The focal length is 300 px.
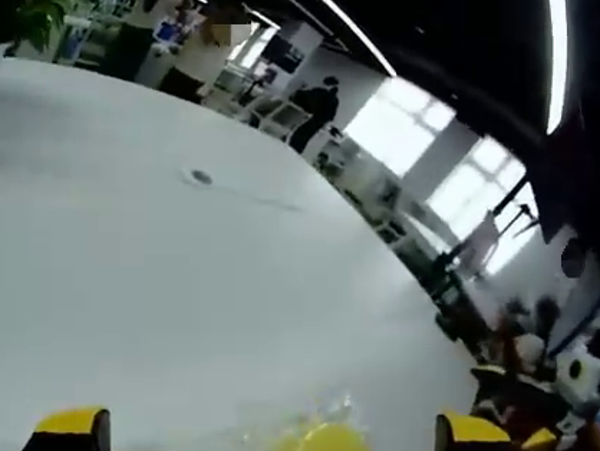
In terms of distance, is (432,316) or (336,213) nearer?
(432,316)

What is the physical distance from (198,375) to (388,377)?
28.4 centimetres

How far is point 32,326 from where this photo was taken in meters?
0.141

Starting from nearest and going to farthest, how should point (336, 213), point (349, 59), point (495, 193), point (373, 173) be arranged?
point (336, 213), point (495, 193), point (373, 173), point (349, 59)

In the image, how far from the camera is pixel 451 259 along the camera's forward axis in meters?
1.001

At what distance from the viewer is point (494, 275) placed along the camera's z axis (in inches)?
131.93

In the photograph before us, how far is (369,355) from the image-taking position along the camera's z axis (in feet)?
1.284

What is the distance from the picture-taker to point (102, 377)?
0.508 feet

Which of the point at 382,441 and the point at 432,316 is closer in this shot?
the point at 382,441

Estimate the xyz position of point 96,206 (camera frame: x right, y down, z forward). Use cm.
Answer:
(-22.0, -2.9, 27.9)

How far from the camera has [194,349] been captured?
227mm

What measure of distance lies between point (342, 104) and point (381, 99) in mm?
710

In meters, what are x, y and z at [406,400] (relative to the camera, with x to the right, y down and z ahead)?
(0.160, 0.241, 0.363)

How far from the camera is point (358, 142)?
4.875 metres

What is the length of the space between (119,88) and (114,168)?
451 millimetres

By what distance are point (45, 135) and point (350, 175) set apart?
4.415m

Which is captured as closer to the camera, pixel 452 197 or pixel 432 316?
pixel 432 316

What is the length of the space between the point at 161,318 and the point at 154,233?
11.5 cm

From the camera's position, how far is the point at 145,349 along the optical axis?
0.196 metres

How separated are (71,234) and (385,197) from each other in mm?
4472

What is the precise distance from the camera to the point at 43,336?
5.63 inches

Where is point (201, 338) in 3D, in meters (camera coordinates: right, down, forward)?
(-0.086, 0.098, 0.242)

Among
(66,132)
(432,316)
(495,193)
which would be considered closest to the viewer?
(66,132)
